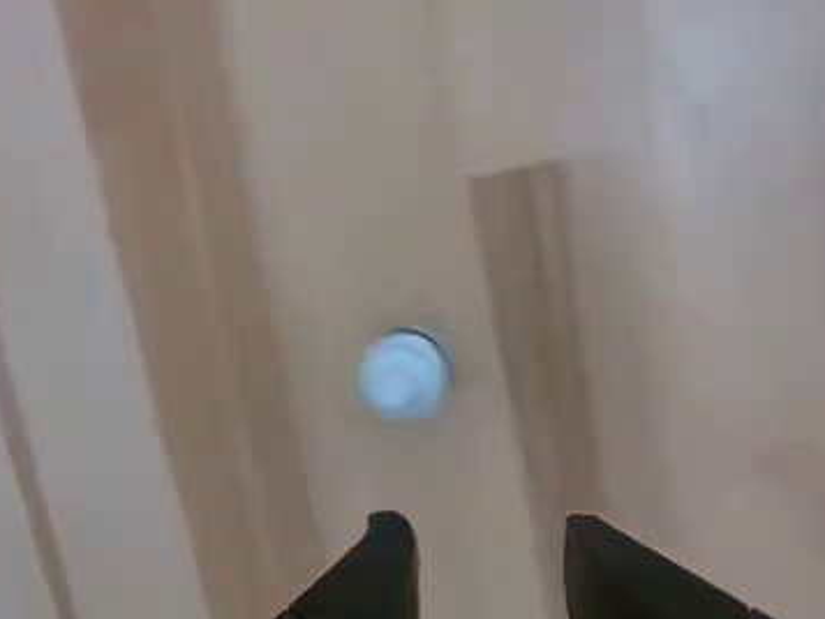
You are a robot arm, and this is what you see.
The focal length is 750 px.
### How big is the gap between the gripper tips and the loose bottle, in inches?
2.0

